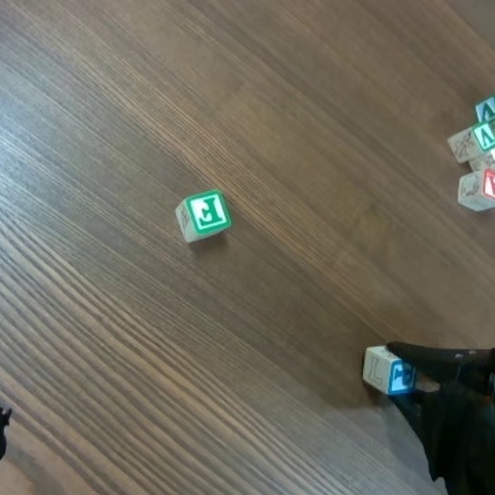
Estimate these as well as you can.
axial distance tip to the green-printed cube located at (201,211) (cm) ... 23.9
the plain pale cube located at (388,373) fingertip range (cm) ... 30.4
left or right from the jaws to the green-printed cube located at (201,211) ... left
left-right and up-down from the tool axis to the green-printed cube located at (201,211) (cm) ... left: 1.3; down: 4.9
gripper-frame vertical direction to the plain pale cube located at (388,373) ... down
